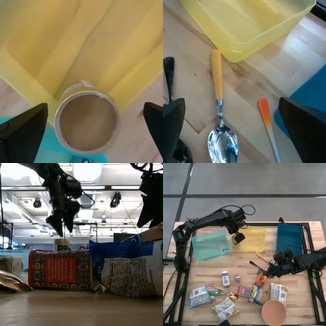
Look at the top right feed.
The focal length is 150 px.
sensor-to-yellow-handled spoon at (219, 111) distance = 0.22 meters
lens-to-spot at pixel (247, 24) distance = 0.31 meters
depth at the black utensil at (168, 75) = 0.23 meters
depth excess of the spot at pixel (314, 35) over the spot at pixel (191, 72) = 0.10 meters
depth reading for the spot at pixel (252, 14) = 0.33 meters
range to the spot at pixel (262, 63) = 0.28 meters
